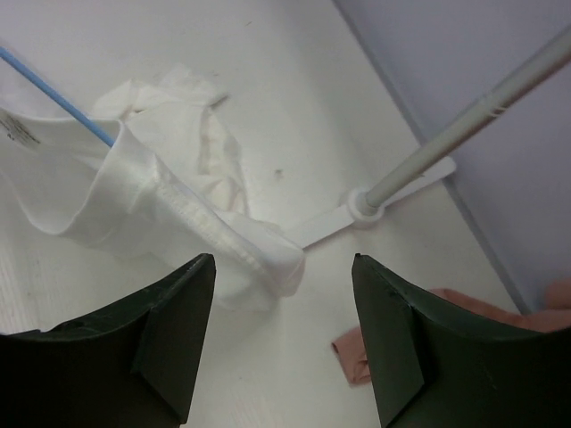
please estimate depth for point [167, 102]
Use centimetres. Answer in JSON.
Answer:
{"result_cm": 49.7}
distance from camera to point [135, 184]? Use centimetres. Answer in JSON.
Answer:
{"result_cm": 17.6}
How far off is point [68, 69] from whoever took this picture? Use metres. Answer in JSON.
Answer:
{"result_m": 0.493}
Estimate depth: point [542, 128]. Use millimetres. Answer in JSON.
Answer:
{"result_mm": 438}
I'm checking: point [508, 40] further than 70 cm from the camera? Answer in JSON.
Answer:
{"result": false}
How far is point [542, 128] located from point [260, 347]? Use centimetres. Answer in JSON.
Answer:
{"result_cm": 44.3}
